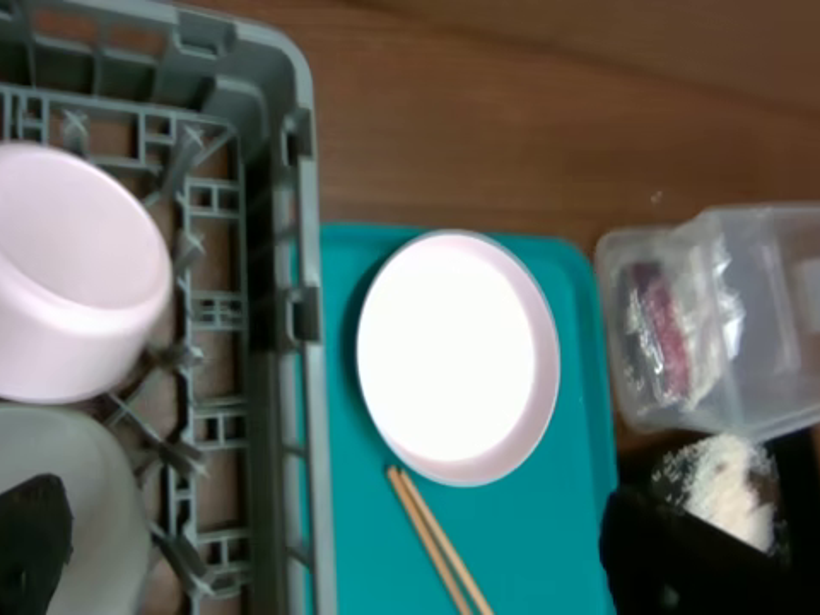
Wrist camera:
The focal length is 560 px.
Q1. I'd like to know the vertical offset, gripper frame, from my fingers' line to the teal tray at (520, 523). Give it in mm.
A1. down: 274

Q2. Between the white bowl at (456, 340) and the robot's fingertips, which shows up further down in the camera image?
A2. the robot's fingertips

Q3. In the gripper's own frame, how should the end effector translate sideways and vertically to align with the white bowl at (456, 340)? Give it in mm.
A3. right: 91, down: 139

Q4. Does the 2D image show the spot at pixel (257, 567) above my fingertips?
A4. nope

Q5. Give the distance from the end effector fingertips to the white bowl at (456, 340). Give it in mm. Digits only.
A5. 347

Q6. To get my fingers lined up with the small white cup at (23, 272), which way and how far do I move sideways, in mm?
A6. left: 119

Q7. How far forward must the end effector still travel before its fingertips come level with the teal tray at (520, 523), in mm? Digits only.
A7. 250

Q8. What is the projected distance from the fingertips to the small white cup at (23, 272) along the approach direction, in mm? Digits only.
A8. 123

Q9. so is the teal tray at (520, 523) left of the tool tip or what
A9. nope

